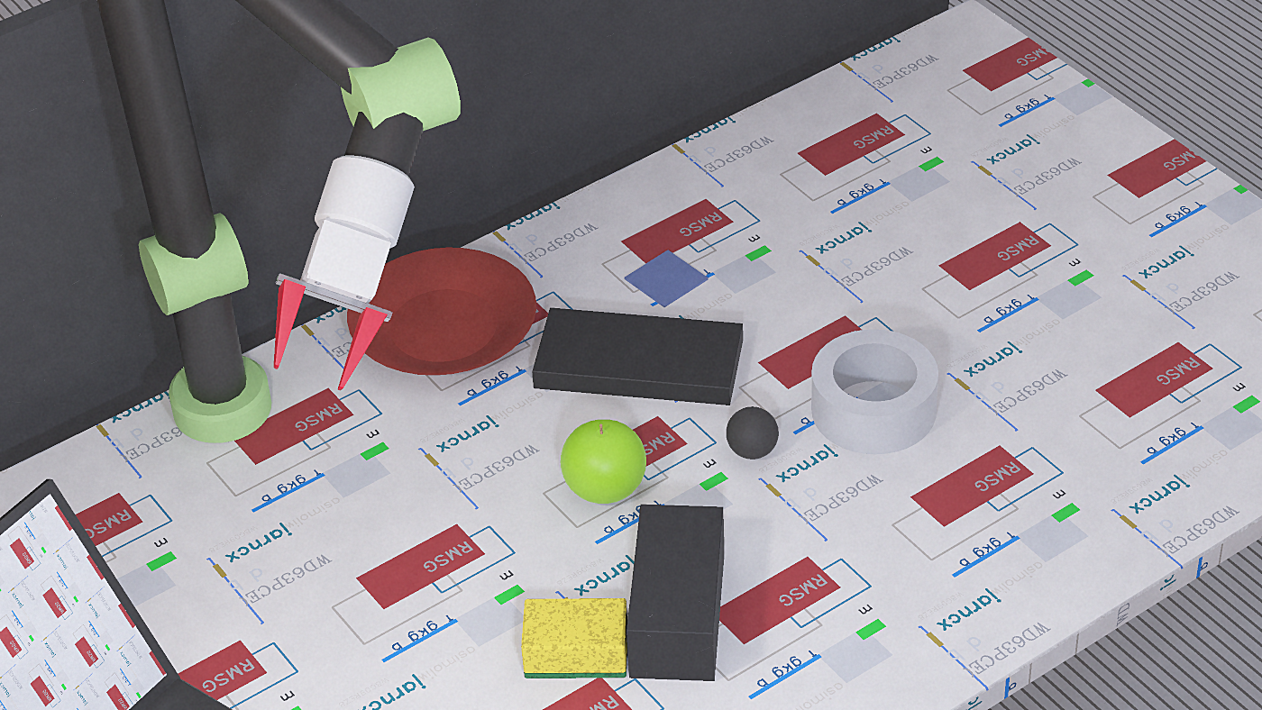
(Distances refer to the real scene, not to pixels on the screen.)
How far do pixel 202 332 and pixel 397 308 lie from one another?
248 mm

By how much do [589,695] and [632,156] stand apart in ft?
2.479

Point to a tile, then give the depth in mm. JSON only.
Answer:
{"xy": [666, 278], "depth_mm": 2617}

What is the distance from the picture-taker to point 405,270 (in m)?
2.619

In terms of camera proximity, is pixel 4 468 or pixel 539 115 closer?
pixel 4 468

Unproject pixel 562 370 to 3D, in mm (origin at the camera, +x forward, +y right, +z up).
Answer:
(2499, -63, -15)

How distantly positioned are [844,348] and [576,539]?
309 mm

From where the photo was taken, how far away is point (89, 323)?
2499 millimetres

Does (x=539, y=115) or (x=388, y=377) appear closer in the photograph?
(x=388, y=377)

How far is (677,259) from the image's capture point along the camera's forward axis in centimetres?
263.7

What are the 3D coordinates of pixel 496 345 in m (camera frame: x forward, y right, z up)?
(2.547, -0.127, 0.009)

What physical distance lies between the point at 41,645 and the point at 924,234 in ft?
3.162

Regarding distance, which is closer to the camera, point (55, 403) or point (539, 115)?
point (55, 403)

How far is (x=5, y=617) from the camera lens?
215.6 centimetres

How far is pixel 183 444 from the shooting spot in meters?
2.482

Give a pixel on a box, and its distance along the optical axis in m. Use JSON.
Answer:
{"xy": [676, 593], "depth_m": 2.243}

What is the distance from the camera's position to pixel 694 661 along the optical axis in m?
2.236

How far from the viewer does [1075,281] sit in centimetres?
259.4

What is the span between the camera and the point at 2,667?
2.152 meters
